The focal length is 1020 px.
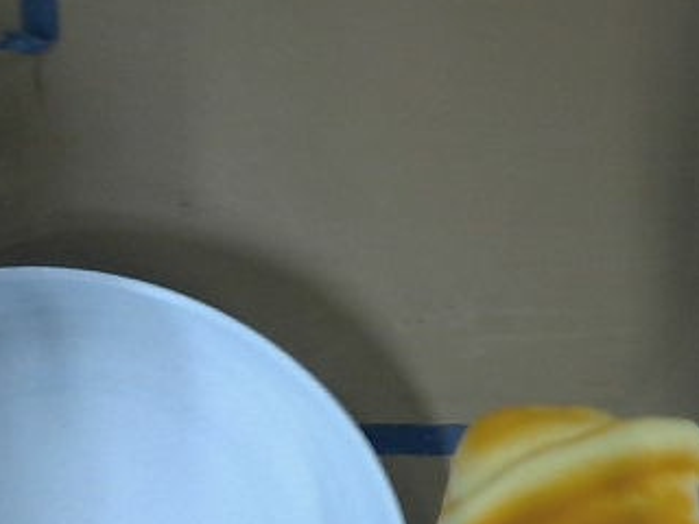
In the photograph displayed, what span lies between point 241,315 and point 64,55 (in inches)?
3.45

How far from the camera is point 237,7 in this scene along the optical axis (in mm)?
287

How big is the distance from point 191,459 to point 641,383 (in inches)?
5.44

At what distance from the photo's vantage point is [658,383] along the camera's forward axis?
30.5 centimetres

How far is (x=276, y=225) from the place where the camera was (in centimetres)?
30.0

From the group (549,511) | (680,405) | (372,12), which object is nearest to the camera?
(549,511)

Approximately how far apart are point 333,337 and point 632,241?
0.308 feet

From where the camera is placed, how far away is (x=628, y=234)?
29.6 cm

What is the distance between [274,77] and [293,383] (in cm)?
8.6

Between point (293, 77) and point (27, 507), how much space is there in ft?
0.50

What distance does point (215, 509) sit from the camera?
1.037ft

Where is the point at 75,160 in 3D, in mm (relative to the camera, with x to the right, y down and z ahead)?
(-77, -29, 298)

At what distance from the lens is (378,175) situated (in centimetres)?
29.5

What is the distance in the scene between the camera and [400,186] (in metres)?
0.30

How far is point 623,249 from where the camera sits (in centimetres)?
29.7

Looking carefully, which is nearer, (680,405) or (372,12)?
(372,12)

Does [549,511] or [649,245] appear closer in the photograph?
[549,511]

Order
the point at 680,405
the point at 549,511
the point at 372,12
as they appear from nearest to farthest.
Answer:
the point at 549,511
the point at 372,12
the point at 680,405

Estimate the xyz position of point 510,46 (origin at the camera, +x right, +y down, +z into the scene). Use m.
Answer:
(0.046, -0.061, 0.286)

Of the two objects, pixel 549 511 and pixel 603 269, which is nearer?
pixel 549 511

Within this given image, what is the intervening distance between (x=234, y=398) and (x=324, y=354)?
0.03 m

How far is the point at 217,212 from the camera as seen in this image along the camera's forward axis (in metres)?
0.30

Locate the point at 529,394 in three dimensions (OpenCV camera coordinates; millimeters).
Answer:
(55, 41, 308)
